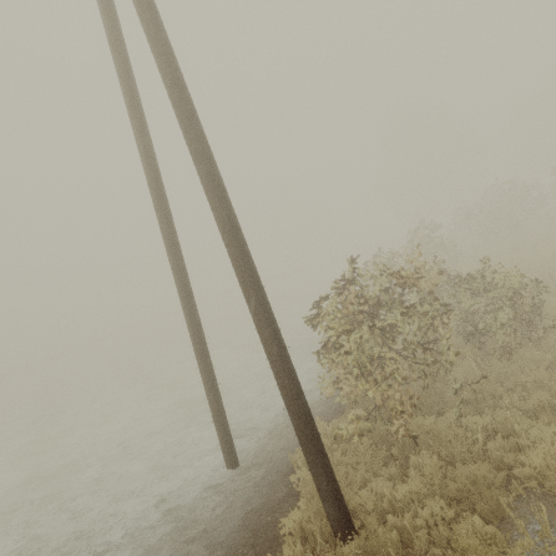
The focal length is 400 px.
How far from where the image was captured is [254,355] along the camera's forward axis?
18366 millimetres

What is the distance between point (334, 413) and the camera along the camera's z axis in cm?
902

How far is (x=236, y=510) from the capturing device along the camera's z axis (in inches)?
257

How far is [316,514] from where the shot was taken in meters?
5.23

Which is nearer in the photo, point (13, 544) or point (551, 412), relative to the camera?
point (551, 412)

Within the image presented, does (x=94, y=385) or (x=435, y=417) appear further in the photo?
(x=94, y=385)

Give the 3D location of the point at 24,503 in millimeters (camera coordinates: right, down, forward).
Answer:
(-6907, 6153, 10312)

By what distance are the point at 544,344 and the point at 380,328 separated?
382cm

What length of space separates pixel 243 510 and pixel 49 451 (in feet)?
38.3

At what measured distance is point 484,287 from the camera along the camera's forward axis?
352 inches

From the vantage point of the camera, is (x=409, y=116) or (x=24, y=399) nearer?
(x=24, y=399)

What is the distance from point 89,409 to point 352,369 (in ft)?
55.4

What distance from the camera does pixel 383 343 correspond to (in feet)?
24.2

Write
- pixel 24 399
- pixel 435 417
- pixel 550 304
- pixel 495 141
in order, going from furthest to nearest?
pixel 495 141, pixel 24 399, pixel 550 304, pixel 435 417

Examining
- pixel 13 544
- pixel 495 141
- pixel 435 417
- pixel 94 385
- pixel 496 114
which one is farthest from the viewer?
pixel 496 114

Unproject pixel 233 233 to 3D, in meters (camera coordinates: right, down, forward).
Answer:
(-0.53, -0.50, 4.76)

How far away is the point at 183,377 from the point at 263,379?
23.3 feet

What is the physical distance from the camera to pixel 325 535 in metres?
5.12

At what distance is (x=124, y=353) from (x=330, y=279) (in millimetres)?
23696
